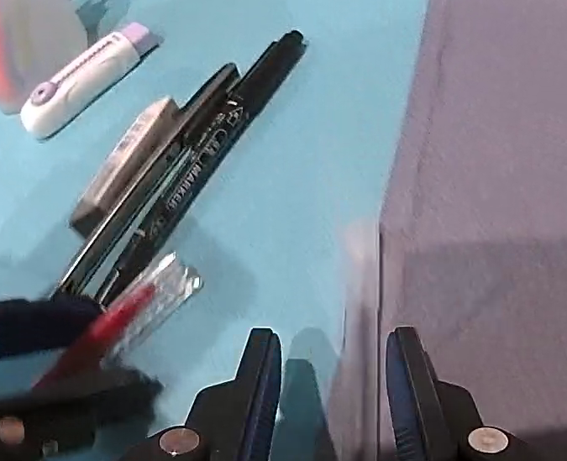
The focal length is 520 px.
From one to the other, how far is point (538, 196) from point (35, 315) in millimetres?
160

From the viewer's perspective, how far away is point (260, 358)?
4.21 inches

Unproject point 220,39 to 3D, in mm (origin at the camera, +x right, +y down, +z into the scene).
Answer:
(-32, -93, 241)

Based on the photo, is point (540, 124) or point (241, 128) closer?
point (540, 124)

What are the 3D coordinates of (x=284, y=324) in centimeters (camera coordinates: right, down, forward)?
(0.0, 2.8, 15.2)

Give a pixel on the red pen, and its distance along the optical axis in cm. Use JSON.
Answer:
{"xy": [112, 321], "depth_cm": 15.9}

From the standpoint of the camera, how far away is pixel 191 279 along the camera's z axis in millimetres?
170

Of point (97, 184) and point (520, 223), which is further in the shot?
point (97, 184)

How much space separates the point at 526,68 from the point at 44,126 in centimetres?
21.9

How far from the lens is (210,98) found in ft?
0.665

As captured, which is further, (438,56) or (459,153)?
(438,56)

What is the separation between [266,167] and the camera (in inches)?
7.40

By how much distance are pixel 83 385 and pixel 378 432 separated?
8.1cm

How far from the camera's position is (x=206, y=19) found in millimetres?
255

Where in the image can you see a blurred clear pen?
(358, 350)

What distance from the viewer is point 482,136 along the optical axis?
0.555 feet

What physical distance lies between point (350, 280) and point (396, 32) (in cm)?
11.8

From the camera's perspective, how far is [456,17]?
20.6 cm

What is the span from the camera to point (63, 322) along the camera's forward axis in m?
0.150
